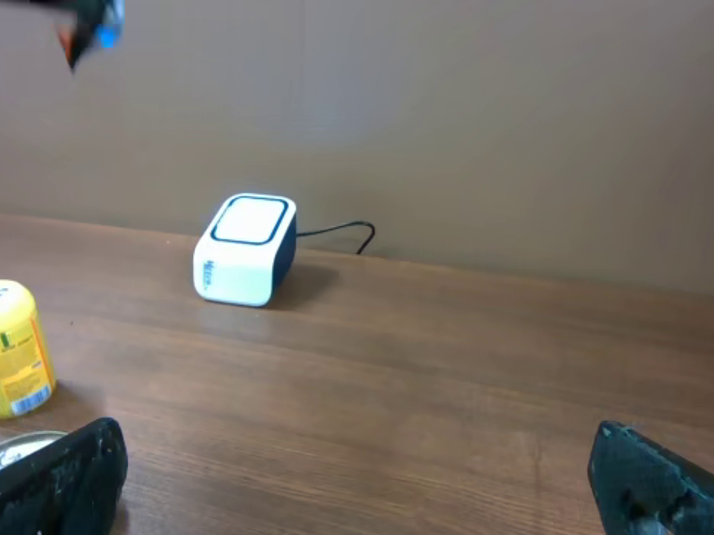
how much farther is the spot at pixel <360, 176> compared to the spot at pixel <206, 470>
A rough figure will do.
31 cm
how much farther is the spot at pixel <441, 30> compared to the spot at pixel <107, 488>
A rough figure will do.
45 cm
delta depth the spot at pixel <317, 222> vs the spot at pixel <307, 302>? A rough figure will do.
13 cm
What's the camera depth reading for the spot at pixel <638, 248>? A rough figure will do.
59 cm
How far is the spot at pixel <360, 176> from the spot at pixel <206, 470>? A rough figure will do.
41 cm
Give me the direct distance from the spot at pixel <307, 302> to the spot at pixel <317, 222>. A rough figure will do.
17 cm
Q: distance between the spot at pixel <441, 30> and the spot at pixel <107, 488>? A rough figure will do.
56 cm
